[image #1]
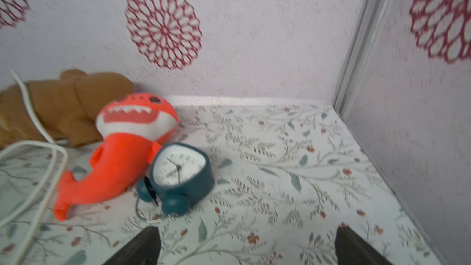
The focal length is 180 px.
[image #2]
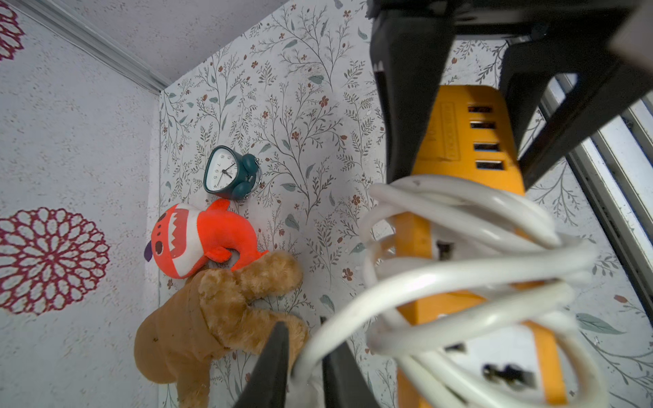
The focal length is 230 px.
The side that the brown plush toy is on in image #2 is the left.
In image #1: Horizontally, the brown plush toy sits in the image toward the left.
